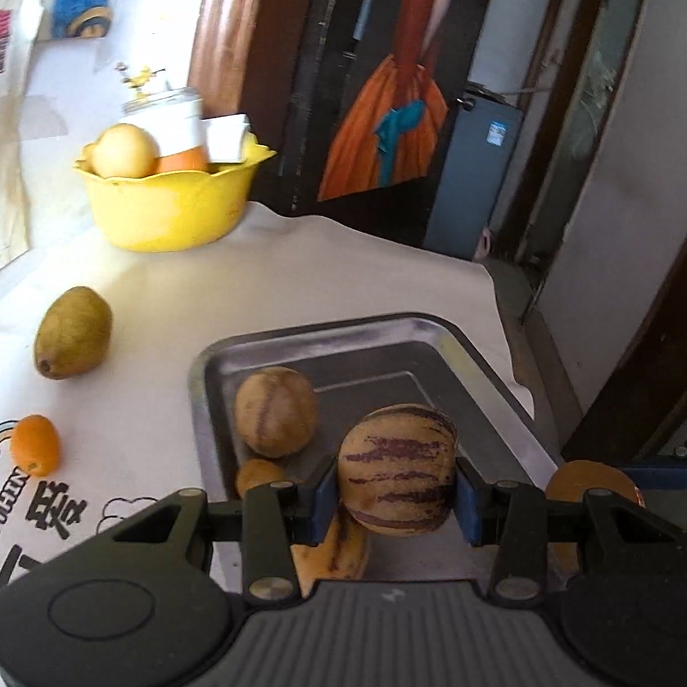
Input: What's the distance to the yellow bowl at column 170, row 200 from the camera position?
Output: ~30.6 centimeters
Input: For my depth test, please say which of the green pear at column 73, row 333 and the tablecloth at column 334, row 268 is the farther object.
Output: The tablecloth
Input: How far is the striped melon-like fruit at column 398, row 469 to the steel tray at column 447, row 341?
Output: ~20.5 centimeters
